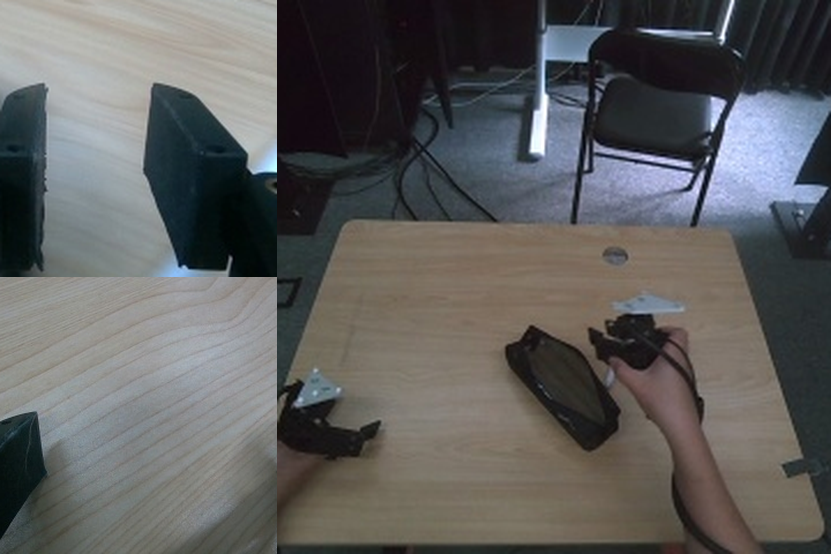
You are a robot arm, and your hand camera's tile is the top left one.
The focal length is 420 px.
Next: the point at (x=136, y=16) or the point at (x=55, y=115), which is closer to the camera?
point at (x=55, y=115)
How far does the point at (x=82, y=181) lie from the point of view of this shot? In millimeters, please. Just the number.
223
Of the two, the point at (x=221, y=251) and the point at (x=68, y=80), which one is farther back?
point at (x=68, y=80)
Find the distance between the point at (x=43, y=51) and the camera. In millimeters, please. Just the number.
262
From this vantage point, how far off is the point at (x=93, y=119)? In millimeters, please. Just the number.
242
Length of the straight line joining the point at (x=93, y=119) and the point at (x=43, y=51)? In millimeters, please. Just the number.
60
